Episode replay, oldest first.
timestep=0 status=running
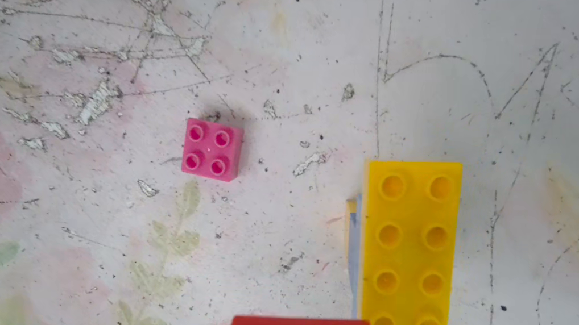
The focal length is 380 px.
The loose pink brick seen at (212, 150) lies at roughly 23.4 centimeters from the camera.
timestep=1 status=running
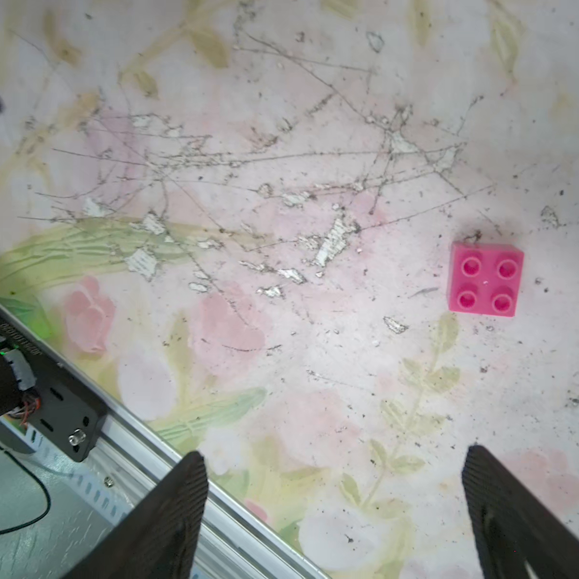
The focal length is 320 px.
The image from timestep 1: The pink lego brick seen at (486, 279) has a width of 3.4 centimeters.
